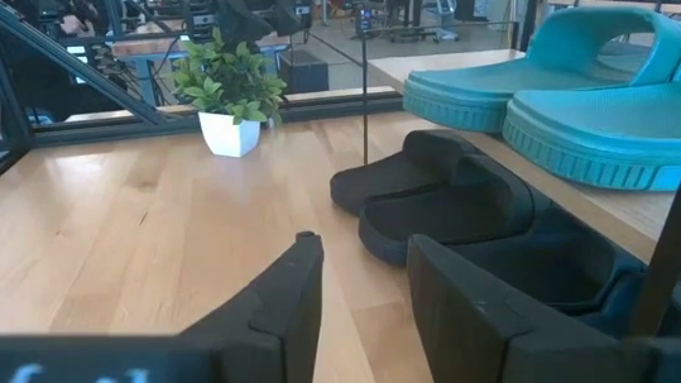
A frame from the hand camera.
depth to the point at (x=192, y=54) - 0.540 meters.
camera depth of the point at (x=492, y=138) - 0.256 meters.
the point at (x=116, y=119) depth - 0.706 meters.
the point at (x=301, y=202) distance from viewpoint - 0.494 meters.
